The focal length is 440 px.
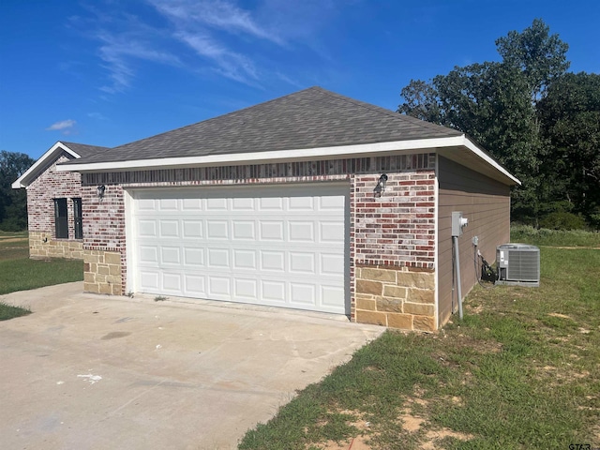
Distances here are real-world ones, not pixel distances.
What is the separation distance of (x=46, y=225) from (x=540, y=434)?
752 inches

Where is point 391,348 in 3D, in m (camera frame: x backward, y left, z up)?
(-5.41, -1.13, -1.52)

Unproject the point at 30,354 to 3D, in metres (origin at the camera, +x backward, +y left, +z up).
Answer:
(-5.48, 3.37, -1.62)

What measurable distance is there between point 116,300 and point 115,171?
101 inches

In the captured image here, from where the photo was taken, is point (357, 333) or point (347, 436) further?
point (357, 333)

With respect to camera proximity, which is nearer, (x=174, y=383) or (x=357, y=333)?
(x=174, y=383)

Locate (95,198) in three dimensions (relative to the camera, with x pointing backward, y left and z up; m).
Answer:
(-9.01, 4.21, 0.55)

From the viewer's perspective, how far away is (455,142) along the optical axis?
18.4ft

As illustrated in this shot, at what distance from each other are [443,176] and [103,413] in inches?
206

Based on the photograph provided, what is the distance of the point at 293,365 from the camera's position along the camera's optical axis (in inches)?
197

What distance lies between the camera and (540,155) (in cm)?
3002

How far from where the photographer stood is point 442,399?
4.11 m

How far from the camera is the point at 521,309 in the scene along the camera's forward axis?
7.43 metres

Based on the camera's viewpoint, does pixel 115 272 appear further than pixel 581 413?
Yes

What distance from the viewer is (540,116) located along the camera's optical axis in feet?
109

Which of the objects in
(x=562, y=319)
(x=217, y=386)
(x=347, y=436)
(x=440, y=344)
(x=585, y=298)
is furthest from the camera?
(x=585, y=298)

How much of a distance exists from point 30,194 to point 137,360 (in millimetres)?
16356

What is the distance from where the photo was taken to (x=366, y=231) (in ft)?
21.4

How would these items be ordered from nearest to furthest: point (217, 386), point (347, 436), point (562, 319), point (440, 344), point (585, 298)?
point (347, 436) → point (217, 386) → point (440, 344) → point (562, 319) → point (585, 298)

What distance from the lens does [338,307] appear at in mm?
7000

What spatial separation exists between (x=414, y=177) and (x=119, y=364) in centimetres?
445

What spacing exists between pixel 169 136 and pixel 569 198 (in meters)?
30.4

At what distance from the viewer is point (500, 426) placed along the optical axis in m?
3.55
